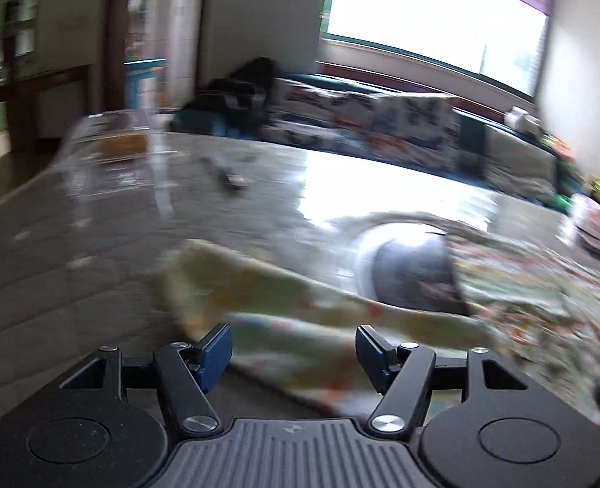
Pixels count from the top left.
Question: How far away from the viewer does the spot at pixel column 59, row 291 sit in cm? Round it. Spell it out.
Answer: Twenty-one centimetres.

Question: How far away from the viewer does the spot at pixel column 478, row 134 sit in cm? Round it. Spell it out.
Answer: One hundred eighty-one centimetres.

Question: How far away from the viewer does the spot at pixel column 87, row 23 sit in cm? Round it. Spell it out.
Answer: One hundred sixty-three centimetres.

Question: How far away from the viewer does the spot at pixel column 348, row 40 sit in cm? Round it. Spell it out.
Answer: Two hundred thirty-one centimetres.

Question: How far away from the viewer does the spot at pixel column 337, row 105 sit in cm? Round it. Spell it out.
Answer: One hundred seventy-four centimetres.

